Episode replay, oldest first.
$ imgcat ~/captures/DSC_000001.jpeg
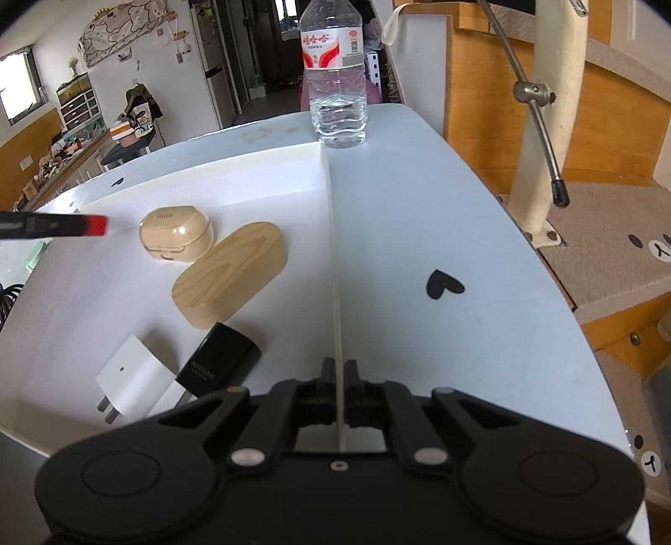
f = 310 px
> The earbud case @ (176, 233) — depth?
approximately 0.218 metres
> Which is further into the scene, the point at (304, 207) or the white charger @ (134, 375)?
the point at (304, 207)
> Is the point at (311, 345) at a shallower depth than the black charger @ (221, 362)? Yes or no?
no
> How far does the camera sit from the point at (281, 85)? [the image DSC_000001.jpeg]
approximately 3.514 metres
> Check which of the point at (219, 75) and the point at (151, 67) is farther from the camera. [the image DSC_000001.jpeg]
the point at (219, 75)
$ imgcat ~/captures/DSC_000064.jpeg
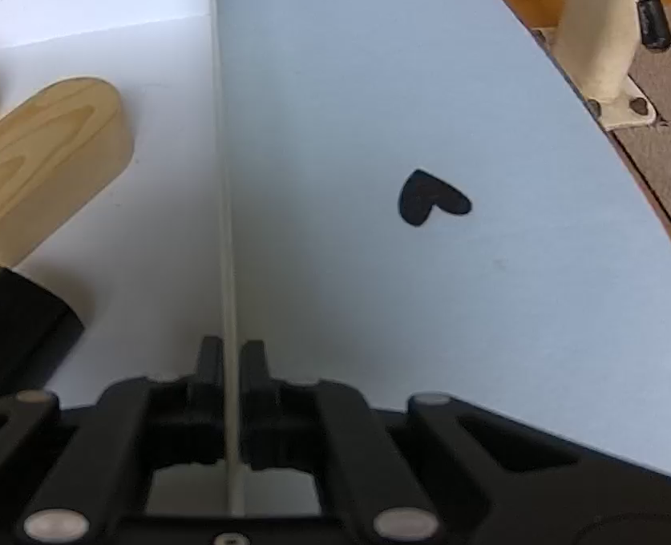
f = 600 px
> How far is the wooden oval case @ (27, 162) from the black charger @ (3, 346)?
approximately 0.071 metres
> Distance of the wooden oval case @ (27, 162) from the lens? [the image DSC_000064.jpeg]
approximately 0.181 metres
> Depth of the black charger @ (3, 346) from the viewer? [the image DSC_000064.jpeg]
approximately 0.144 metres
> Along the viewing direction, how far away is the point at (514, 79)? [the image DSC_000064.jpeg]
approximately 0.253 metres
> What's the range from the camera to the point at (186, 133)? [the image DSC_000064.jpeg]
approximately 0.225 metres
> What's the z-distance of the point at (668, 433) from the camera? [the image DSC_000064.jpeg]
approximately 0.161 metres
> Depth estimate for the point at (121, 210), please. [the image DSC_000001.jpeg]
approximately 0.281 metres
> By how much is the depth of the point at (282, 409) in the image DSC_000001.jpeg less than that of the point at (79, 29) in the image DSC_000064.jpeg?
0.190 metres
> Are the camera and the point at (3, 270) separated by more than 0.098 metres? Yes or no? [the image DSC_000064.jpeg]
yes
